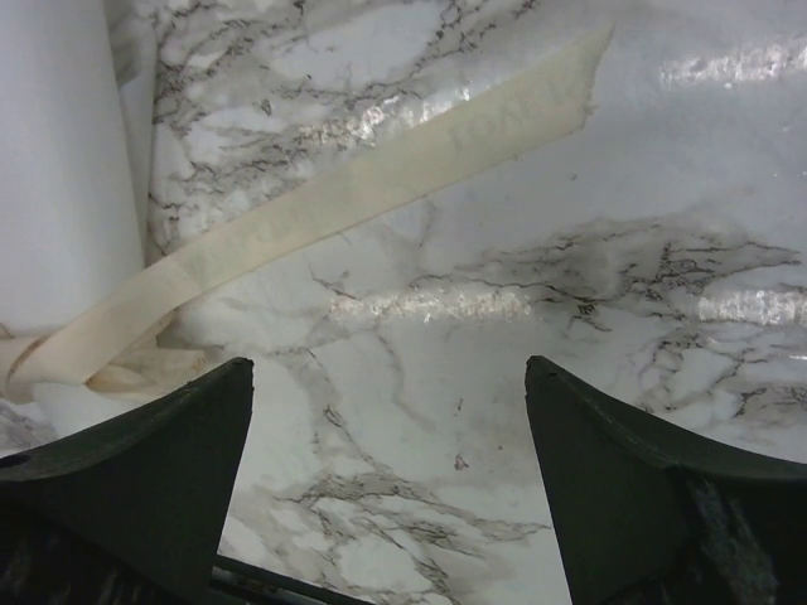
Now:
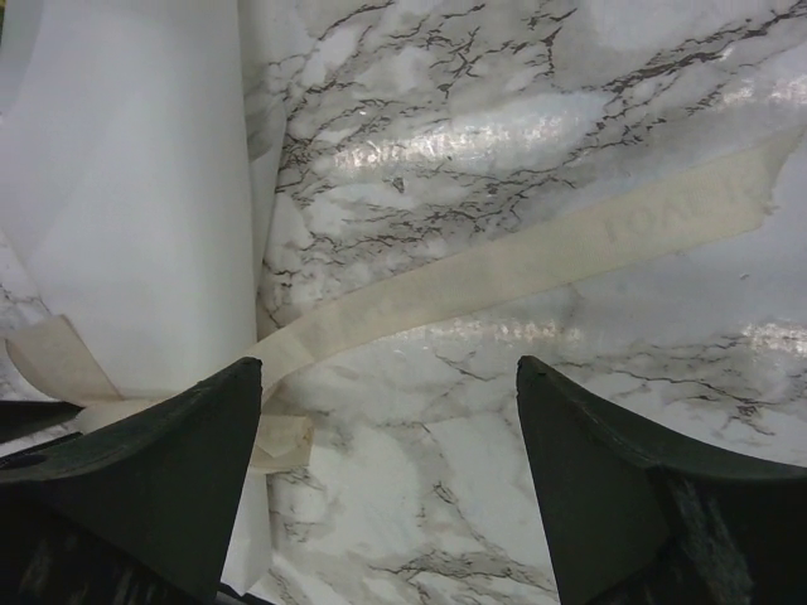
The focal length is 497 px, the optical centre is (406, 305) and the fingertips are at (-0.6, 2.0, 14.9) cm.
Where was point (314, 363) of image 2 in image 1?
[202, 295]
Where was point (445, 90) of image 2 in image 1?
[300, 6]
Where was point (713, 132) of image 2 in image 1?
[537, 34]
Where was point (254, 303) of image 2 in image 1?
[138, 234]
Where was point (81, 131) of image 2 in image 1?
out of view
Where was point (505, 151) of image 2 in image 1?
[358, 66]
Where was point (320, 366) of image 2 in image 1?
[211, 298]
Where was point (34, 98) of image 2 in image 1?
out of view
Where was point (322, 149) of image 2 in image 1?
[193, 75]
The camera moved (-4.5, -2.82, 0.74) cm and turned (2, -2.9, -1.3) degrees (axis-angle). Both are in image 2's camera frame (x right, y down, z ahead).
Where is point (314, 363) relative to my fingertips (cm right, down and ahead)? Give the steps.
In image 1: (202, 295)
Lens distortion: small
With the camera's turn undone = (202, 295) rotated by (-2, 2.9, 1.3) degrees = (231, 308)
Disparity in x = 231 - 314 = -83 px
Pixels from centre = 231 - 406 = -175 px
Depth = (focal length * move right - pixels from centre * move ahead) / disparity = (497 * (-4.5) - (-175) * 0.74) / (-83) = (-2236.5 - (-129.5)) / (-83) = -2107 / (-83) = 25.4 cm
Right of the camera = (x - centre x) * depth / focal length = (314 - 406) * 25.4 / 497 = -4.7 cm
Down from the camera = (y - centre y) * depth / focal length = (363 - 305) * 25.4 / 497 = 3.0 cm
Offset = (right, down, depth) - fingertips = (-4.7, 3.0, 25.4) - (-0.6, 2.0, 14.9) = (-4.1, 1.0, 10.5) cm
If I closed now, would that point be between the fingertips? no
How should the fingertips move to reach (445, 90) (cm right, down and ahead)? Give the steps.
In image 1: (300, 6)
Lens distortion: small
With the camera's turn undone = (300, 6) rotated by (-2, 2.9, 1.3) degrees = (334, 30)
Disparity in x = 334 - 445 = -111 px
Pixels from centre = 334 - 406 = -72 px
Depth = (focal length * move right - pixels from centre * move ahead) / disparity = (497 * (-4.5) - (-72) * 0.74) / (-111) = (-2236.5 - (-53.28)) / (-111) = -2183.22 / (-111) = 19.7 cm
Right of the camera = (x - centre x) * depth / focal length = (445 - 406) * 19.7 / 497 = 1.5 cm
Down from the camera = (y - centre y) * depth / focal length = (90 - 305) * 19.7 / 497 = -8.5 cm
Offset = (right, down, depth) - fingertips = (1.5, -8.5, 19.7) - (-0.6, 2.0, 14.9) = (2.1, -10.5, 4.8) cm
If I closed now, would that point be between the fingertips? no
